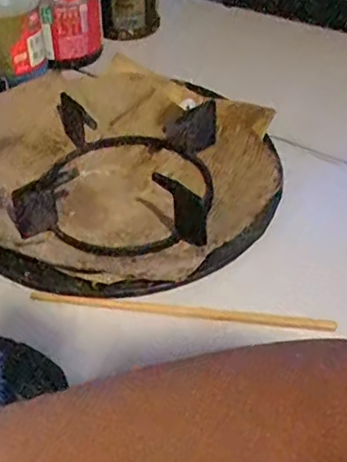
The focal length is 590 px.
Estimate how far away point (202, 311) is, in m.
0.466
